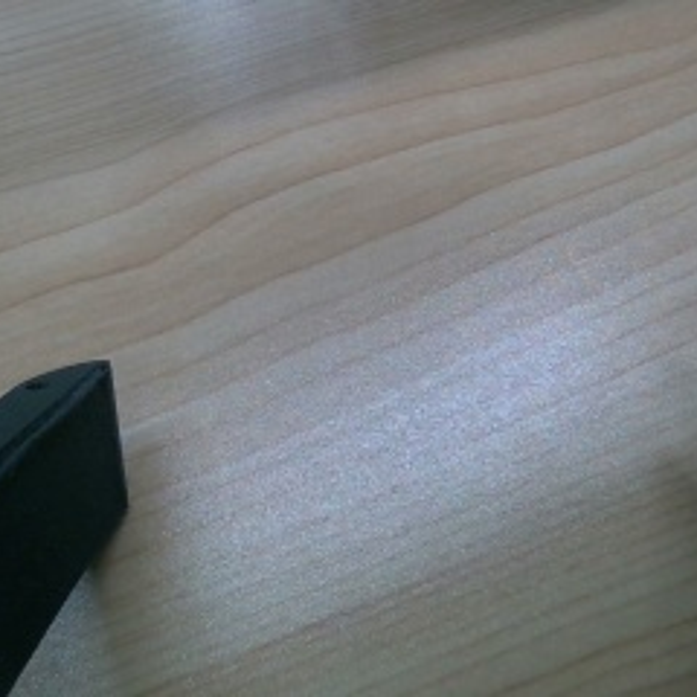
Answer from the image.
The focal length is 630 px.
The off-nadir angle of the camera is 26°.
